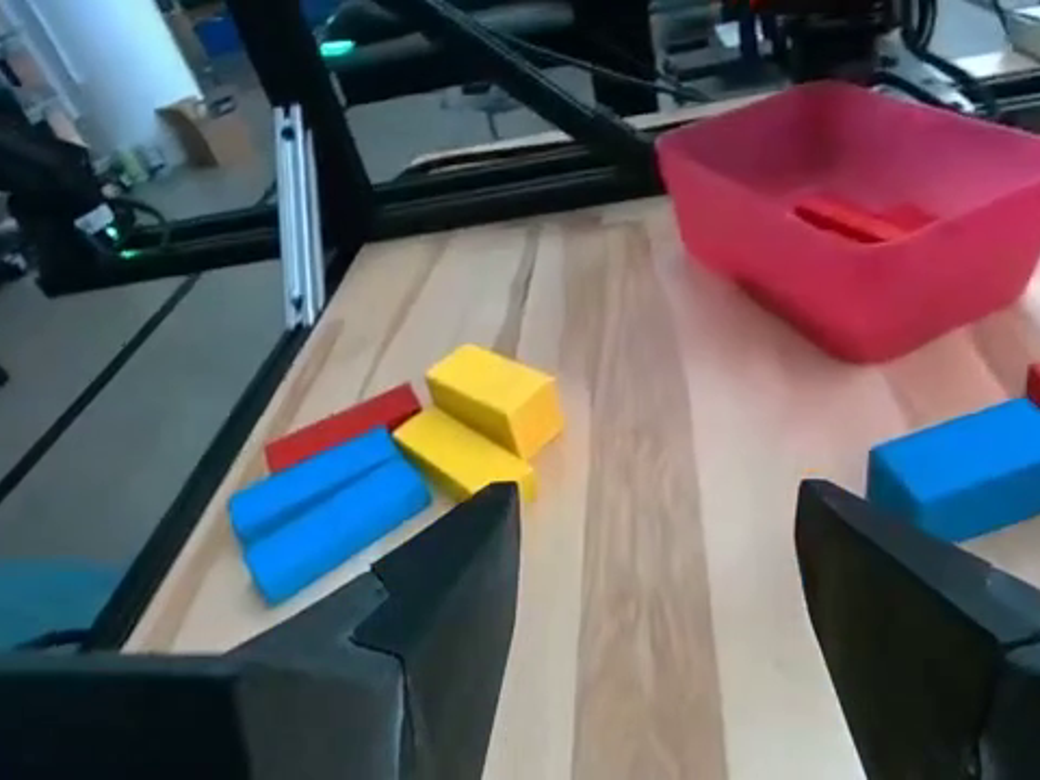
Input: How much distance separates the camera from the red bin at (902,282)? [inches] Digits only.
Output: 11.4
Input: Determine the physical width of the red bin at (902,282). [inches] Digits only.
Output: 7.7
